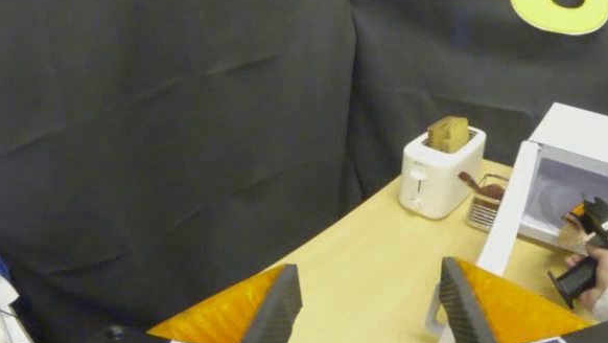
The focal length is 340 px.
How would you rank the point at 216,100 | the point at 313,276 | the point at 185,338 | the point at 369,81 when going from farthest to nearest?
the point at 369,81 → the point at 216,100 → the point at 313,276 → the point at 185,338

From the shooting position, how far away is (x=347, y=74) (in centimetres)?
106.4

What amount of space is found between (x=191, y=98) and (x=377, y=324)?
2.237 feet

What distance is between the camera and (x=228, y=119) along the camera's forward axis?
855 mm

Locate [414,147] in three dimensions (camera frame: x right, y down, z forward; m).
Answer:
(0.241, -0.056, 0.700)

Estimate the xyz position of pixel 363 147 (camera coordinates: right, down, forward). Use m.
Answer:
(0.215, -0.097, 1.202)

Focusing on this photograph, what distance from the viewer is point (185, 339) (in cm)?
9.3

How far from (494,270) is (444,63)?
2.713 ft

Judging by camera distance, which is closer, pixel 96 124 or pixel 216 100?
pixel 96 124

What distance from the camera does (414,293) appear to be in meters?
0.544

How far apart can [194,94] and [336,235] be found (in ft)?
1.648

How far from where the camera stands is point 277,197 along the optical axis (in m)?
1.049

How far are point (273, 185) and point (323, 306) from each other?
54.0 cm

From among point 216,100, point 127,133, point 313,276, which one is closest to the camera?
point 313,276

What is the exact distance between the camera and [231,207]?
954 mm

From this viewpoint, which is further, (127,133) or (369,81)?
(369,81)

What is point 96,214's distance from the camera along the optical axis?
69.9 cm

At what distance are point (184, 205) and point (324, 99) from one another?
56.3 centimetres

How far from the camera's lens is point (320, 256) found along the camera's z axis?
655 millimetres

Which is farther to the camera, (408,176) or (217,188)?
(217,188)

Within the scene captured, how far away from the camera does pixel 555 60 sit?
686mm

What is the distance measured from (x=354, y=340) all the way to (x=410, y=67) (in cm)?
89.5

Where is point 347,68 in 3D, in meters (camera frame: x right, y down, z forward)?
(0.139, -0.389, 1.054)
